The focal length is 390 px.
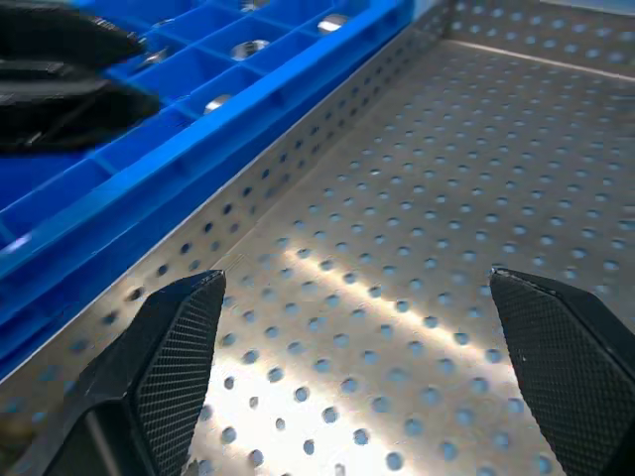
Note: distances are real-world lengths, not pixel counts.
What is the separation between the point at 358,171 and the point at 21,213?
20.0cm

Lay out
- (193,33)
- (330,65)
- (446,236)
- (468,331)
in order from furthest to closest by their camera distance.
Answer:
1. (193,33)
2. (330,65)
3. (446,236)
4. (468,331)

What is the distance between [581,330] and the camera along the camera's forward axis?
2.64 inches

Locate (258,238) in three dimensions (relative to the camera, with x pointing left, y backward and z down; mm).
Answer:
(32, -234, 0)

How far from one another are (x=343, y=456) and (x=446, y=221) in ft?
0.460

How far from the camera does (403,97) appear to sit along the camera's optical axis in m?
0.311

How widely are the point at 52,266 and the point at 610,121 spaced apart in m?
0.356

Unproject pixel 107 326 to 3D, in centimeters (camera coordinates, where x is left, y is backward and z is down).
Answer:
(9.4, -17.8, 4.1)

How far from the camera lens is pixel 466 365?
0.594 ft

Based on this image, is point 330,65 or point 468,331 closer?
point 468,331

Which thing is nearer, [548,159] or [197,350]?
[197,350]

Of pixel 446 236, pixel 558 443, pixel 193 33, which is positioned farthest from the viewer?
pixel 193 33

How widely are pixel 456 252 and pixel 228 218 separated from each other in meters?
0.129

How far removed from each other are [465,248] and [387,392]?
9.4cm

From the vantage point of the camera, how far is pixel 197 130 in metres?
0.203

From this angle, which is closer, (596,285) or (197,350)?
(197,350)

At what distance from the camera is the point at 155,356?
2.44 inches

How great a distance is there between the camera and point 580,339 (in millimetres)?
67

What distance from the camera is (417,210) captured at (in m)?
0.240

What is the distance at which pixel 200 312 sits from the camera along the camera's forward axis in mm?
83

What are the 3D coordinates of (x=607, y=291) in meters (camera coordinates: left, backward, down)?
(-0.150, -0.197, 0.027)

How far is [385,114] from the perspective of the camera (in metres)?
0.300

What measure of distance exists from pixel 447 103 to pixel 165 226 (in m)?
0.228
